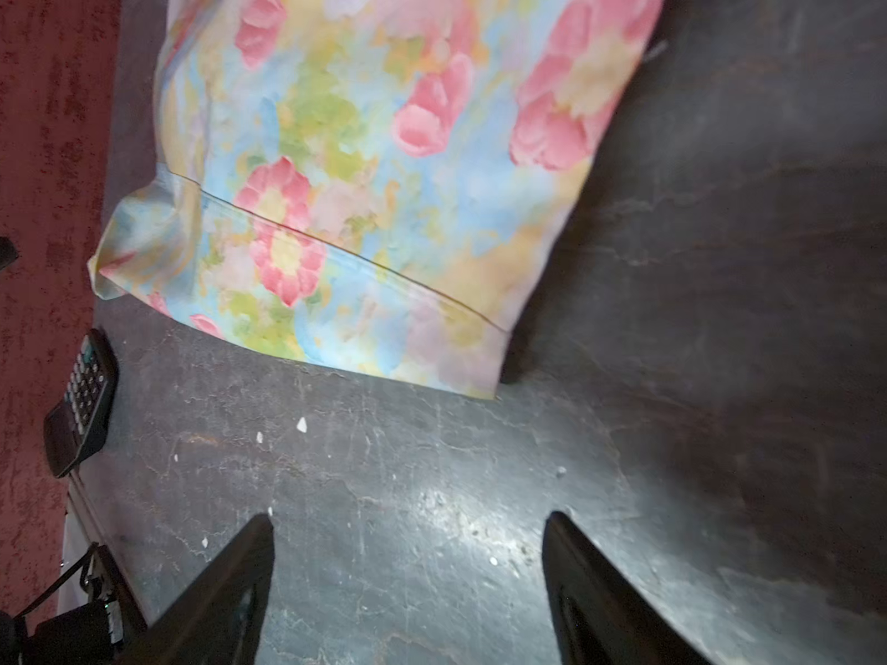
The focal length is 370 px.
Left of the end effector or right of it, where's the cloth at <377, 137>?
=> left
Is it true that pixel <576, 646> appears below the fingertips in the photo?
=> yes
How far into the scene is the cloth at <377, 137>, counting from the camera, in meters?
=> around 0.157 m
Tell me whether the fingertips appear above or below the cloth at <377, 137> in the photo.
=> below
